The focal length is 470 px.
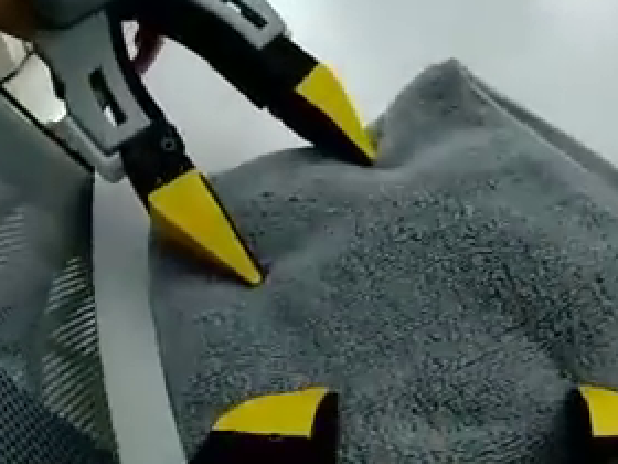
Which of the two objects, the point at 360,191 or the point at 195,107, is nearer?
the point at 360,191

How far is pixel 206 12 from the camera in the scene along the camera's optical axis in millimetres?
184

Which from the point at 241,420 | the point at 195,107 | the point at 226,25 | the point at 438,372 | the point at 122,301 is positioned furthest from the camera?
the point at 195,107

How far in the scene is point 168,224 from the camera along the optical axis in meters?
0.160

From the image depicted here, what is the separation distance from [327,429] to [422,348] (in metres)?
0.040

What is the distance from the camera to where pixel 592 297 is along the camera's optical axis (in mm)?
114

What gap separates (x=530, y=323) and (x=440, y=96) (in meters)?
0.112

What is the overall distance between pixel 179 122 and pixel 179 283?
0.560 ft

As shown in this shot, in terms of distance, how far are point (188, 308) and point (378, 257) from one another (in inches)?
2.76

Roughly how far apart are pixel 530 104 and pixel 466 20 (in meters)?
0.131

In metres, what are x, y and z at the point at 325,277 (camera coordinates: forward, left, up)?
(0.156, -0.005, -0.015)

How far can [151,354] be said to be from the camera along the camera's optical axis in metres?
0.185

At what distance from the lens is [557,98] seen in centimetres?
22.6

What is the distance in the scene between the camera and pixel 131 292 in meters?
0.211

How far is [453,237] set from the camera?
0.480 feet

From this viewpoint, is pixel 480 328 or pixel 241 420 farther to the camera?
pixel 480 328

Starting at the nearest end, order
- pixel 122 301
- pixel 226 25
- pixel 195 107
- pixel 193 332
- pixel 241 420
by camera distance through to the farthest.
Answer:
pixel 241 420
pixel 193 332
pixel 226 25
pixel 122 301
pixel 195 107

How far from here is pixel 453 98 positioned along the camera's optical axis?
187mm

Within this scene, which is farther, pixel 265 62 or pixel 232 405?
pixel 265 62

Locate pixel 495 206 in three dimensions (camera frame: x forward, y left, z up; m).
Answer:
(0.147, -0.062, 0.008)

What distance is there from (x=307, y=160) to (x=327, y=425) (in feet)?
0.404

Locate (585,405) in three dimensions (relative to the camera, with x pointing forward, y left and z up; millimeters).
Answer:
(89, -61, -42)

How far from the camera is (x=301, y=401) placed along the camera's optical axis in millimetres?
109
